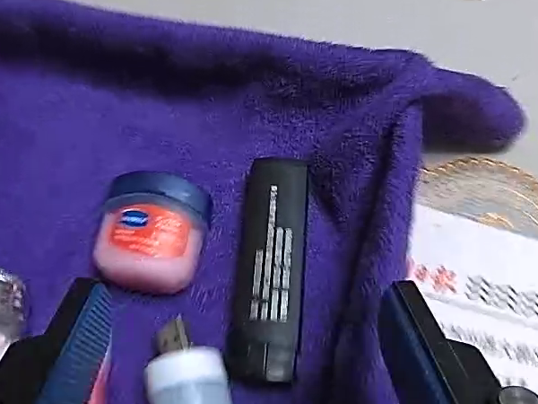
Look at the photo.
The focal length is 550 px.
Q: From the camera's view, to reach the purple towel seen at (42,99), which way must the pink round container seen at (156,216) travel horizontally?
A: left
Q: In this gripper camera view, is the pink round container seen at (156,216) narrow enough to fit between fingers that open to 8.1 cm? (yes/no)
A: Yes
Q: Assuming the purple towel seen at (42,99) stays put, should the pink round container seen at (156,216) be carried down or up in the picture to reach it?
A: up
